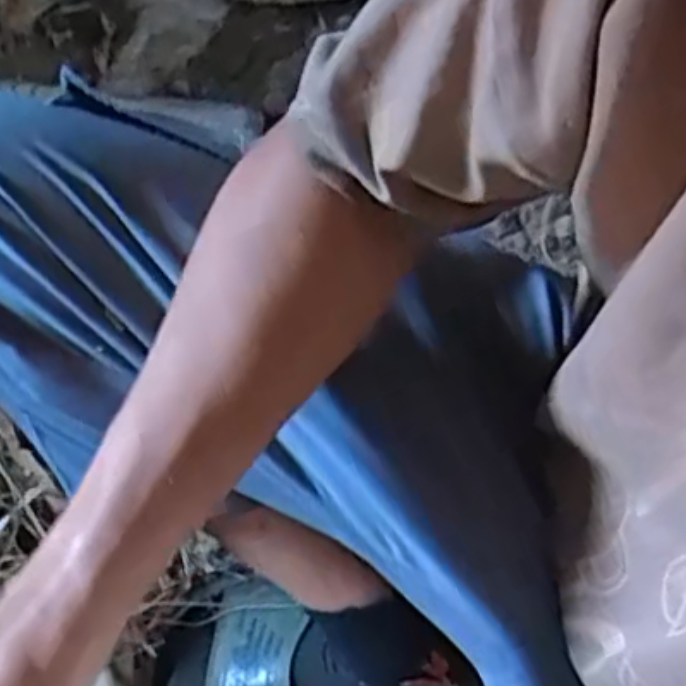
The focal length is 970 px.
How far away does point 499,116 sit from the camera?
1.088ft

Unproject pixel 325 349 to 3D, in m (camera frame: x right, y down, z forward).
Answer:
(-0.008, 0.003, 0.427)

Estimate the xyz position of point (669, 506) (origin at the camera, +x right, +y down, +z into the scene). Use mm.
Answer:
(131, 66, 395)

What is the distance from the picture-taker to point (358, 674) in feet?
2.130

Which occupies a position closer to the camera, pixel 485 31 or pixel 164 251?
pixel 485 31

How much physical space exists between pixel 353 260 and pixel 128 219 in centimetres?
14.5

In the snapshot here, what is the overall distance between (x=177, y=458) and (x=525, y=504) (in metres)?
0.198

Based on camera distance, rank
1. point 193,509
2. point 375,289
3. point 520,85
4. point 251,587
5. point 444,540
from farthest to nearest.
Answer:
1. point 251,587
2. point 444,540
3. point 375,289
4. point 193,509
5. point 520,85

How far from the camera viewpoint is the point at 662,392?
1.154 ft

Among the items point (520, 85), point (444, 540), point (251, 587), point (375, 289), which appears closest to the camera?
point (520, 85)

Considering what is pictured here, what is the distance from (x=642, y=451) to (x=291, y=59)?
64.3 cm

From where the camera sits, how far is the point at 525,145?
332 mm

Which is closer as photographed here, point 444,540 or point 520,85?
point 520,85

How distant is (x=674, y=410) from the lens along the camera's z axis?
0.353m

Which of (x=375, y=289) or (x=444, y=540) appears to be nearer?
(x=375, y=289)

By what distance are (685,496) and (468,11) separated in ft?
0.650

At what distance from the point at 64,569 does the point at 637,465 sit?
0.230m

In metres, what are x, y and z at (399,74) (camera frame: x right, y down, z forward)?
(0.021, -0.100, 0.370)

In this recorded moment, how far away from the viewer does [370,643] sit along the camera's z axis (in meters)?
0.651

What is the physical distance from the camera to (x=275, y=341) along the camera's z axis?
16.01 inches

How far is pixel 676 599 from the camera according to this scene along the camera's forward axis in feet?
1.288

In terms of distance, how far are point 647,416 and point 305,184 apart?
0.163 m

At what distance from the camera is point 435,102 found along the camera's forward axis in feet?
1.146
